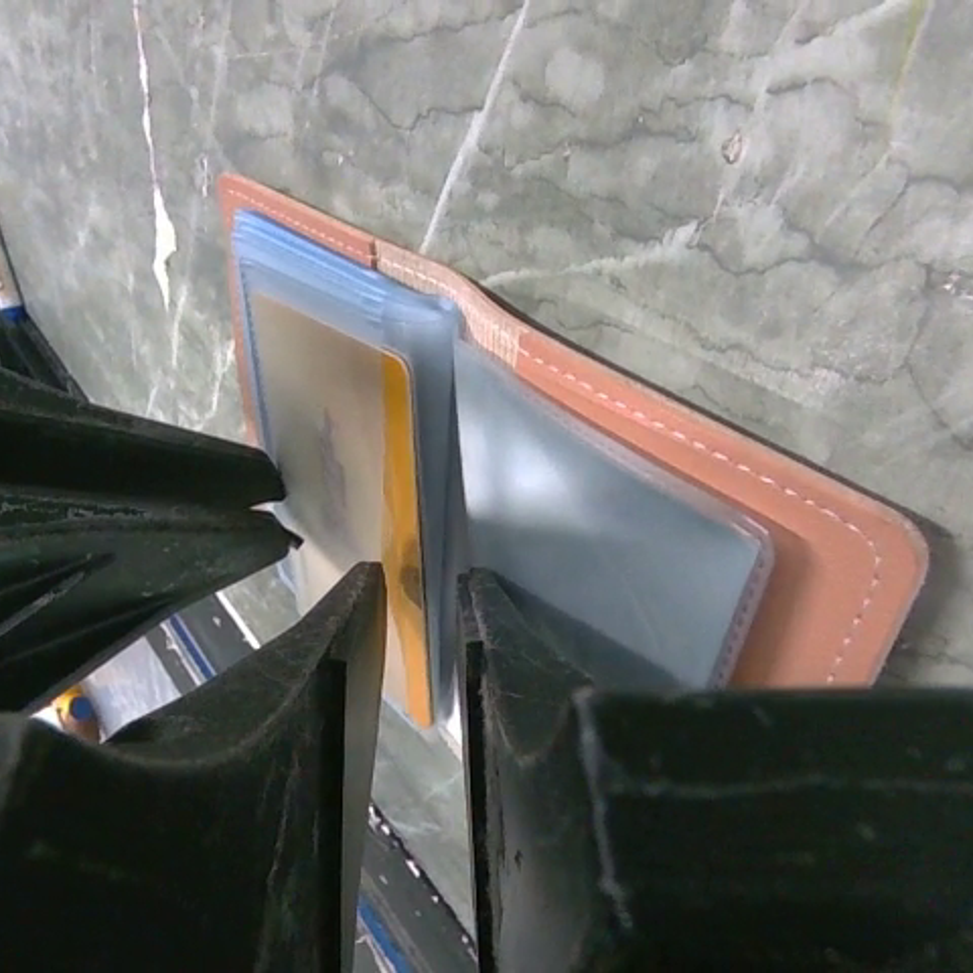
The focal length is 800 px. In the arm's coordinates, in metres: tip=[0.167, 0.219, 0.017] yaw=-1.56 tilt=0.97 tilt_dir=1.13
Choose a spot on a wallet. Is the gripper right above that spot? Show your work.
Wallet: pixel (444, 440)
Spot straight below the gripper: (437, 570)
Gap right in the picture ≈ -0.004 m
Gap up in the picture ≈ 0.024 m
Picture right, in the arm's axes = (cos(yaw), sin(yaw)) = (cos(-1.56), sin(-1.56)) = (0.011, -1.000)
Picture up, in the arm's axes = (-sin(yaw), cos(yaw)) = (1.000, 0.011)
Move = gap right × picture right + gap up × picture up = -0.004 × (0.011, -1.000) + 0.024 × (1.000, 0.011) = (0.024, 0.004) m
New position = tip + move = (0.167, 0.219) + (0.024, 0.004) = (0.191, 0.223) m
Length of the move = √(0.024² + 0.004²) = 0.024 m
Lined up (within 0.02 m)? 0.024 ≥ 0.02, so no
